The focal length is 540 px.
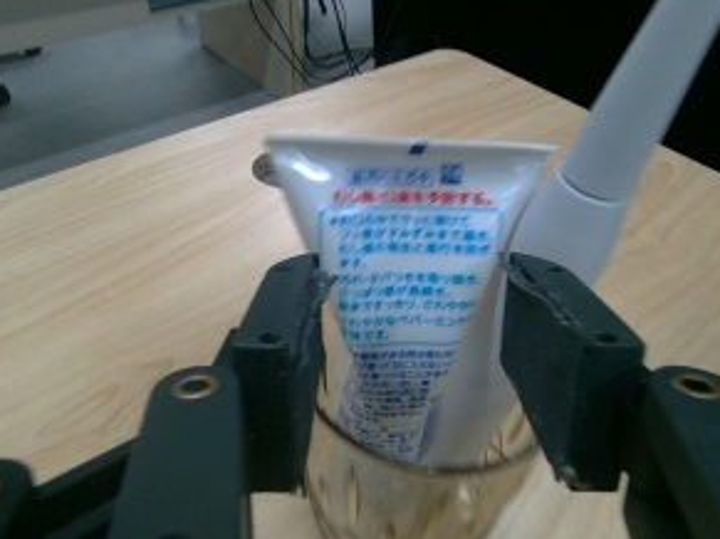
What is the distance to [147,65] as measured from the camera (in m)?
1.719

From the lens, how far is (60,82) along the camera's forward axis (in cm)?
161.1

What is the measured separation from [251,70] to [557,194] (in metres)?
1.736

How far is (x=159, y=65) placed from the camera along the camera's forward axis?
172.4cm

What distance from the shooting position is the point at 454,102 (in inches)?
17.66

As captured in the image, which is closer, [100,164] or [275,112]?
[100,164]

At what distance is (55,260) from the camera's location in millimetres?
299

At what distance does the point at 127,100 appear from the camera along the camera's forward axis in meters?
1.561

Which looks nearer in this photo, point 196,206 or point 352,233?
point 352,233

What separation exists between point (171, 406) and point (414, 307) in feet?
0.194

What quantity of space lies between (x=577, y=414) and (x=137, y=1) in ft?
4.521

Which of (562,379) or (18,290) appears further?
(18,290)

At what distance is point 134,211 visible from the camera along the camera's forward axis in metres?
0.332

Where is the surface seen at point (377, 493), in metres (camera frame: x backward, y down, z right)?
(-0.141, 0.059, 0.005)

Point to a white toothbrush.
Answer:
(629, 107)

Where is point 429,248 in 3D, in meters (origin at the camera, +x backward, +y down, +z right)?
(-0.110, -0.004, 0.014)

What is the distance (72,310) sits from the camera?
274mm

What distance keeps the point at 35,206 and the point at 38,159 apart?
1.187m

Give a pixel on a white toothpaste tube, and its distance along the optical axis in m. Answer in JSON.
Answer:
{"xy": [409, 246], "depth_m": 0.110}
